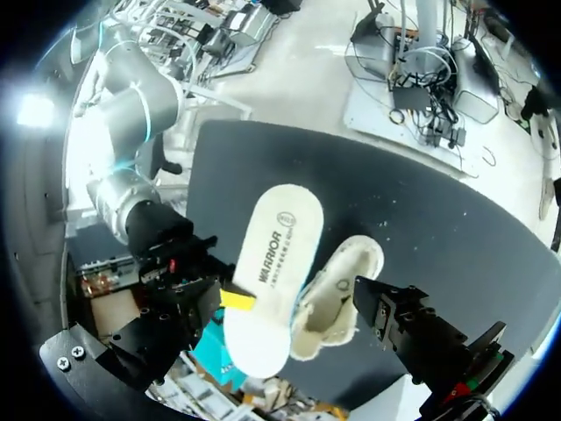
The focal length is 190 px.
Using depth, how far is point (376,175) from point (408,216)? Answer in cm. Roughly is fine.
About 8 cm.
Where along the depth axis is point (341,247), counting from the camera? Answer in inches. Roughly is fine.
About 11 in.
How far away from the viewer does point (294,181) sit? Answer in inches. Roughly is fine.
About 13 in.
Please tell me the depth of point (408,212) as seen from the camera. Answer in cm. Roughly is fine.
About 23 cm.
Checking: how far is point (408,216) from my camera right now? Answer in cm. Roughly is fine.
About 23 cm.
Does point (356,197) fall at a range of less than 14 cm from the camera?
No.
